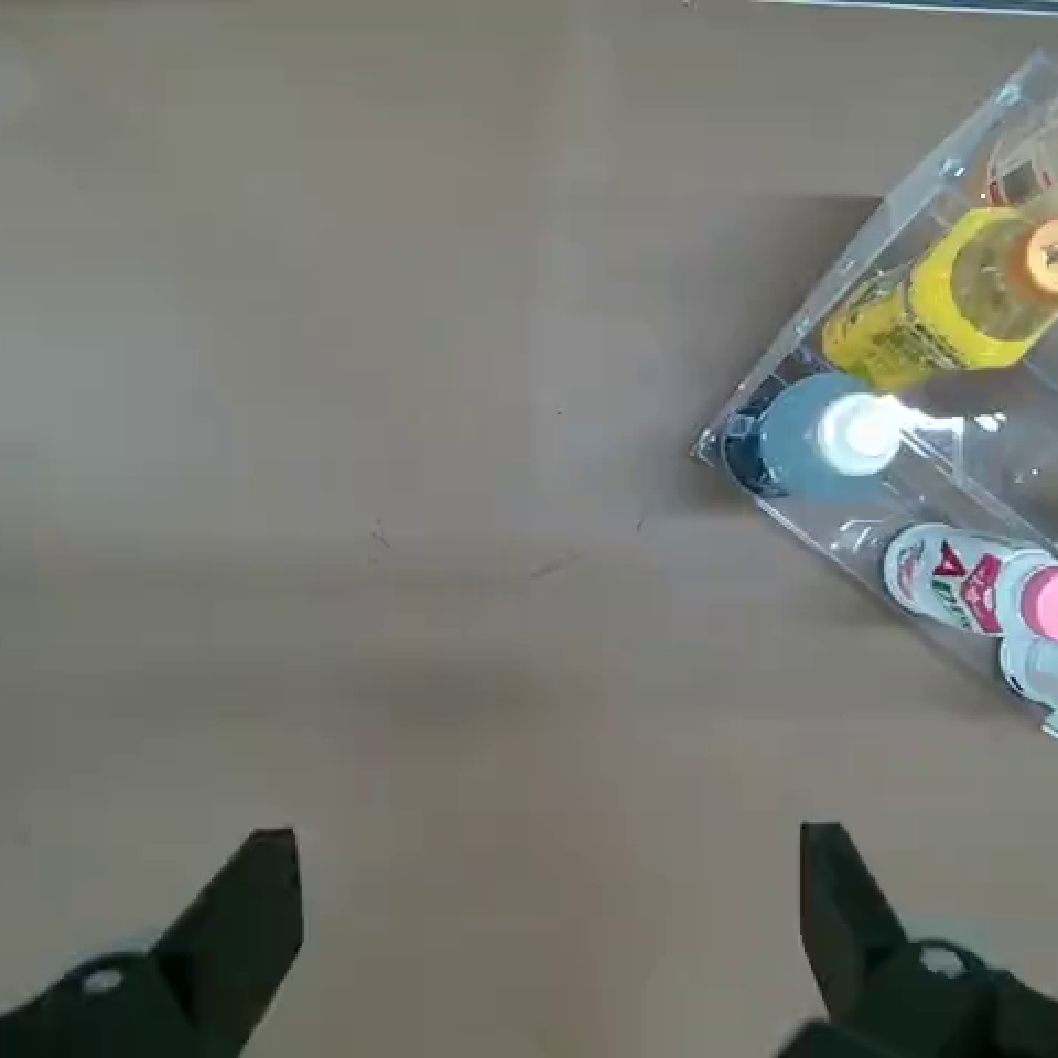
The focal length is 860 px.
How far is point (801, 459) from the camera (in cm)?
43.0
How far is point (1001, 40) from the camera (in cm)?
60.7
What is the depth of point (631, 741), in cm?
64.0
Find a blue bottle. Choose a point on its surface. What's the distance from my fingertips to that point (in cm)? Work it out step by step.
Where the fingertips would meet: pixel (557, 831), depth: about 15.6 cm
Blue bottle: pixel (818, 439), depth: about 41.0 cm
Forward = object depth - fingertip depth = 41.0 - 15.6 = 25.4 cm
Right of the fingertips: about 11.1 cm
Down from the fingertips: about -9.9 cm
Distance = sqrt(forward^2 + right^2 + down^2) = sqrt(25.4^2 + 11.1^2 + (-9.9)^2) = 29.4 cm
